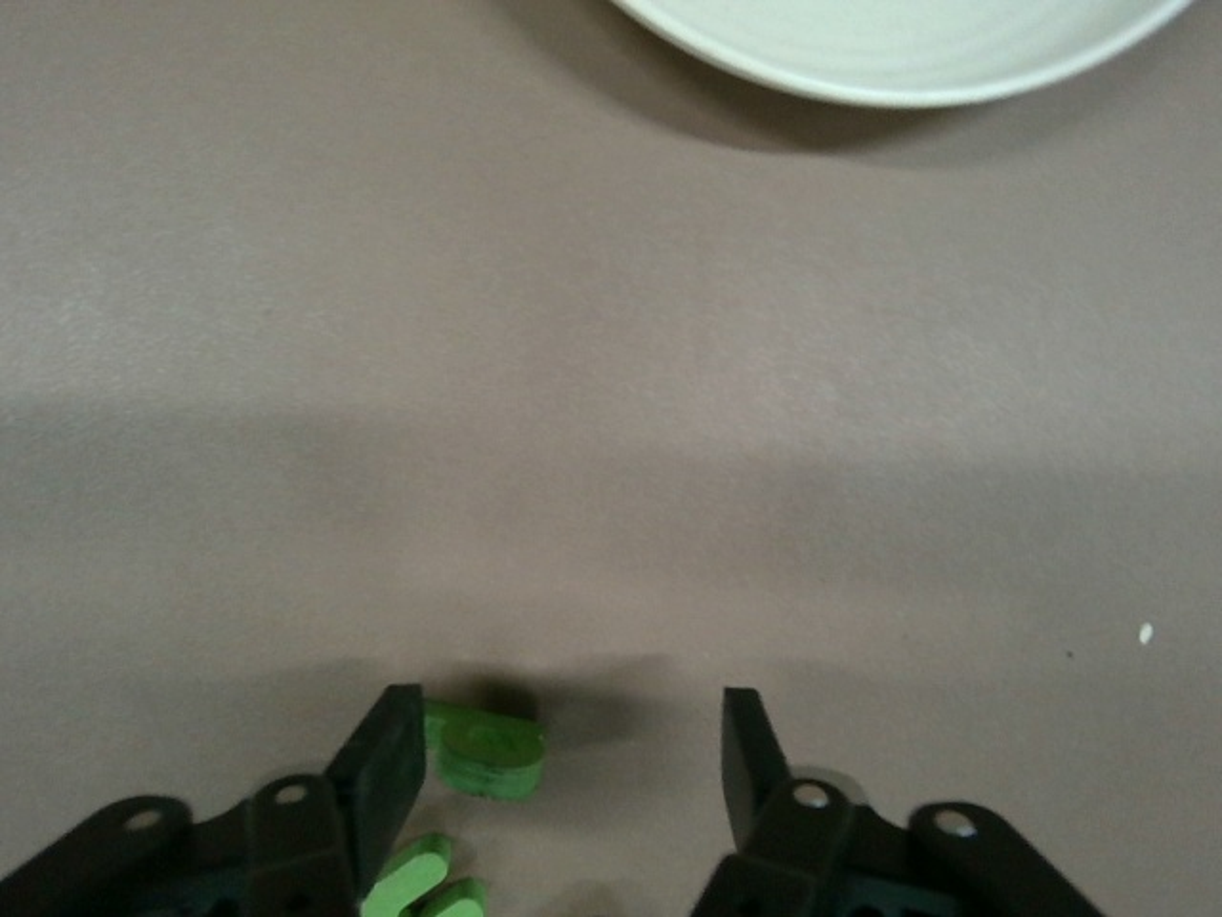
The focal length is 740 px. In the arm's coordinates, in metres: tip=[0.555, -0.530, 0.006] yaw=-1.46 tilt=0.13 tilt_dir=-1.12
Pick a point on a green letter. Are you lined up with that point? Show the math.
Green letter: at (482, 747)
Going straight down, the gripper lands at: (567, 722)
Error right in the picture ≈ -0.019 m
Error up in the picture ≈ 0.001 m
Picture right, in the arm's axes = (cos(yaw), sin(yaw)) = (cos(-1.46), sin(-1.46)) = (0.111, -0.994)
Picture up, in the arm's axes = (-sin(yaw), cos(yaw)) = (0.994, 0.111)
Move = error right × picture right + error up × picture up = -0.019 × (0.111, -0.994) + 0.001 × (0.994, 0.111) = (-0.001, 0.019) m
Target = tip + move = (0.555, -0.530) + (-0.001, 0.019) = (0.554, -0.511) m
Length of the move = √((-0.001)² + 0.019²) = 0.019 m
Lined up (within 0.02 m)? 0.019 < 0.02, so yes
